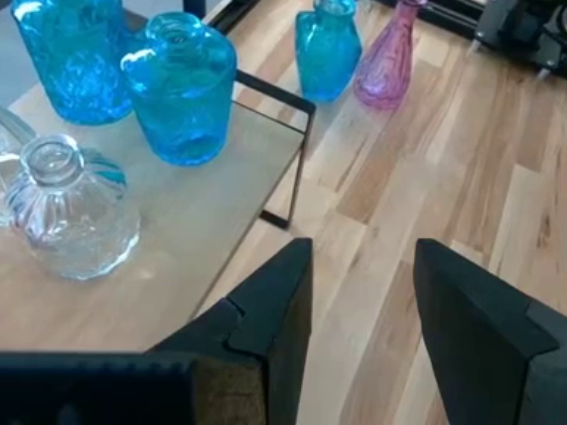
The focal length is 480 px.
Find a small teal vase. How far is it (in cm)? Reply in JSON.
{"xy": [179, 69], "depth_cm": 27.6}
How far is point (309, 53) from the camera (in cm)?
52.9
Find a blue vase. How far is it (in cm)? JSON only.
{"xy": [68, 13], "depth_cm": 28.2}
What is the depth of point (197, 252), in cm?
30.0
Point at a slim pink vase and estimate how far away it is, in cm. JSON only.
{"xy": [381, 78], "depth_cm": 57.7}
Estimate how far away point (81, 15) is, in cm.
28.5
